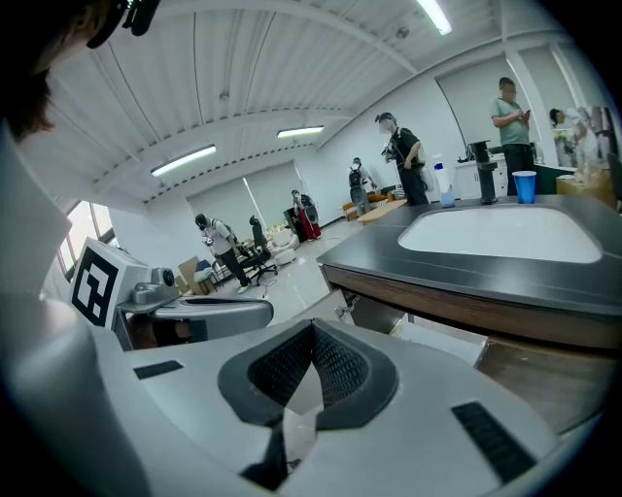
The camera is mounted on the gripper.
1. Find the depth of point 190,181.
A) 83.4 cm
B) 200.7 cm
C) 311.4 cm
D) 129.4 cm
C
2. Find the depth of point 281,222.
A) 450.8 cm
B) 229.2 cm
A
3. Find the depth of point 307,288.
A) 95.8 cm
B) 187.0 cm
B
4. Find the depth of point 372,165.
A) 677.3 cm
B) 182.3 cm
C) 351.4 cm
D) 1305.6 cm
C
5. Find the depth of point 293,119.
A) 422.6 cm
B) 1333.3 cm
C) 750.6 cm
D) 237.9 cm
D
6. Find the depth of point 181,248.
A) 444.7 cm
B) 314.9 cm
B
